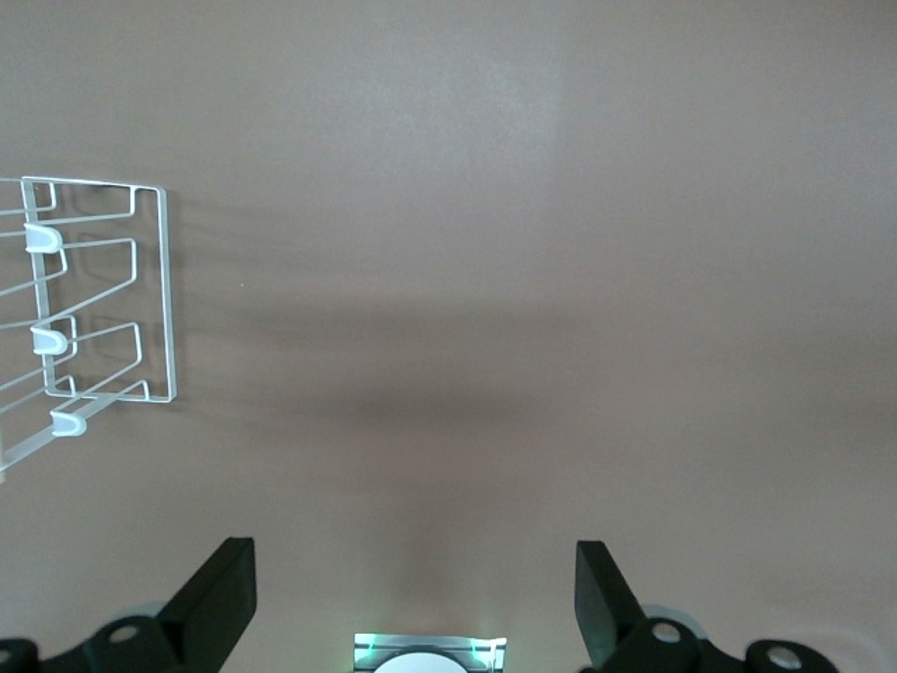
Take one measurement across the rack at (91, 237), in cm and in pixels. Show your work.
Physical size ≈ 24.4 cm
Opposite edges: (88, 180), (88, 421)
Size in pixels = 421 - 180 = 241 px
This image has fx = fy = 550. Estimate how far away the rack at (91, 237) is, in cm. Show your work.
Distance = focal length * physical size / size in pixels = 550 * 24.4 / 241 = 55.7 cm
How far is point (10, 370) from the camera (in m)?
0.582
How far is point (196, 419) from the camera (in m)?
0.607
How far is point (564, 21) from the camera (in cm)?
50.2
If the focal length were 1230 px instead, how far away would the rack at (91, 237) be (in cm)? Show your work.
Distance = focal length * physical size / size in pixels = 1230 * 24.4 / 241 = 124.5 cm
